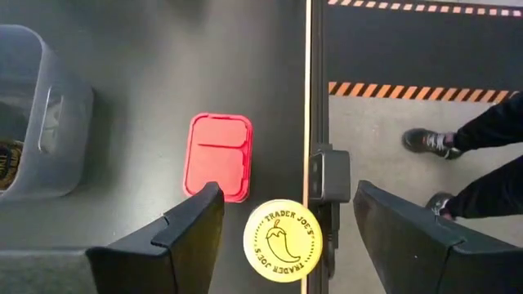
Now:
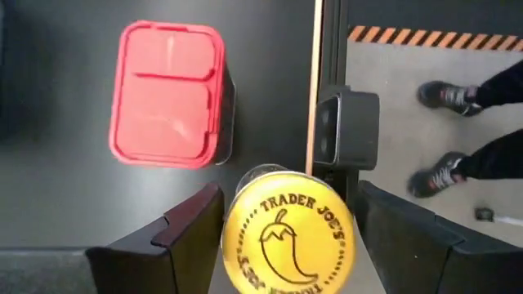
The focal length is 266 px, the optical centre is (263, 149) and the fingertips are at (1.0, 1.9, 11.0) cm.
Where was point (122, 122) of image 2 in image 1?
[190, 173]
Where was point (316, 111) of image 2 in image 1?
[309, 162]
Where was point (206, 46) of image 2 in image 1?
[241, 128]
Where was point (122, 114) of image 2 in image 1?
[190, 168]
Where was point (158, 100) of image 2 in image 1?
[213, 160]
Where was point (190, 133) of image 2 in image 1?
[232, 179]
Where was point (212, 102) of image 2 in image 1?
[245, 160]
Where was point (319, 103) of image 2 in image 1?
[310, 156]
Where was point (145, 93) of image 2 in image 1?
[205, 155]
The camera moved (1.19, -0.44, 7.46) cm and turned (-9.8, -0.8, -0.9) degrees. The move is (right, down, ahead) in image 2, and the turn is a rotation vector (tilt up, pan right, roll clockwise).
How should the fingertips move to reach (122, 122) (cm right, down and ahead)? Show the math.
Same point in image 1: (190, 173)
Lens distortion: small
With the camera's turn undone = (190, 173) rotated by (9.8, 0.8, 0.9) degrees = (194, 126)
Disparity in x = 194 - 122 = 72 px
Pixels from centre = 194 - 263 = -69 px
Depth = (focal length * move right - pixels from centre * move ahead) / disparity = (266 * 1.19 - (-69) * 7.46) / 72 = (316.54 - (-514.74)) / 72 = 831.28 / 72 = 11.5 cm
Right of the camera ≈ -6.2 cm
Down from the camera ≈ -1.2 cm
Offset = (right, down, depth) - fingertips = (-6.2, -1.2, 11.5) - (1.0, 1.9, 11.0) = (-7.2, -3.1, 0.5) cm
Between the fingers? no
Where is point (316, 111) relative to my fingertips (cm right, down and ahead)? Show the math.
Same point in image 1: (309, 162)
Lens distortion: small
With the camera's turn undone = (309, 162) rotated by (9.8, 0.8, 0.9) degrees = (313, 117)
Disparity in y = 117 - 111 = 6 px, too small to triangulate
Depth by eye ≈ 18.9 cm
Right of the camera = (x - centre x) * depth / focal length = (316 - 263) * 18.9 / 266 = 3.8 cm
Down from the camera = (y - centre y) * depth / focal length = (111 - 149) * 18.9 / 266 = -2.7 cm
Offset = (right, down, depth) - fingertips = (3.8, -2.7, 18.9) - (1.0, 1.9, 11.0) = (2.8, -4.6, 7.9) cm
Between the fingers? no
